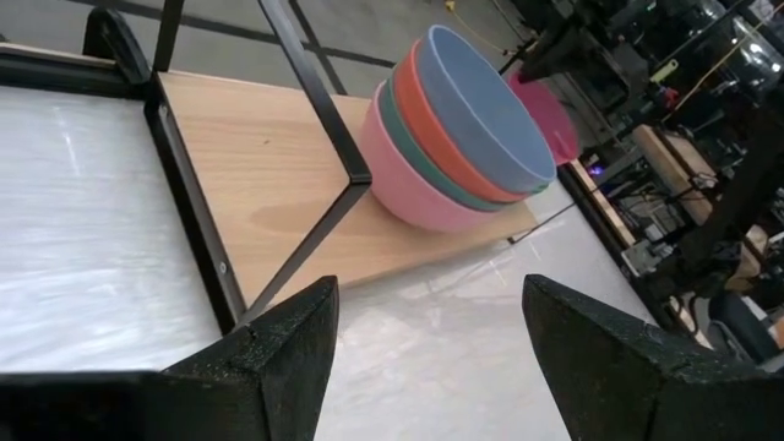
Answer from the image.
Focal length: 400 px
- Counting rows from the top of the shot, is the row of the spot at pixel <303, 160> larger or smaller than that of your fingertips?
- The row number is smaller for the spot at pixel <303, 160>.
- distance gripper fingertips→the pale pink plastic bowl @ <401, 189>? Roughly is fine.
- Looks like 20 cm.
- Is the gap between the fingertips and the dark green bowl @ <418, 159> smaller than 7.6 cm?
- No
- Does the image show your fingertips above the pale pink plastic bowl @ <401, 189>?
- No.
